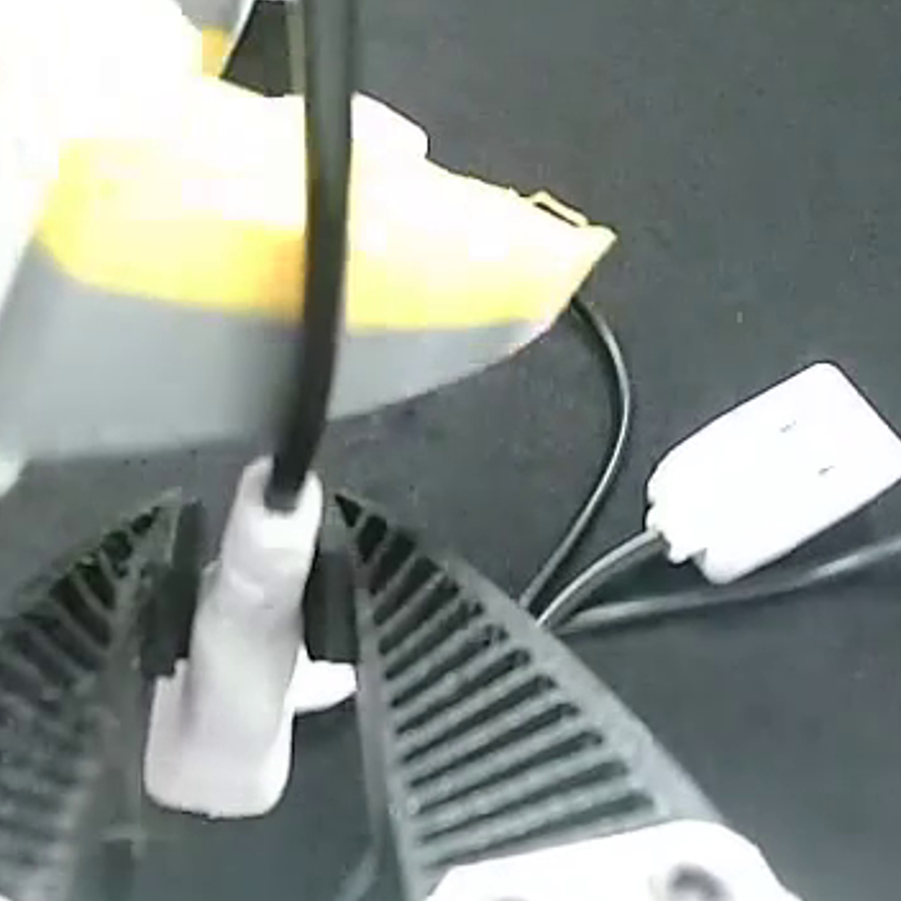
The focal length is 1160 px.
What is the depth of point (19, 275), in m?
0.068
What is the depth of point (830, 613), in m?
0.253
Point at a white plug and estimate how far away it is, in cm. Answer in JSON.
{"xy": [802, 454], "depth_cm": 24.9}
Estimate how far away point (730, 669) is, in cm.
24.4
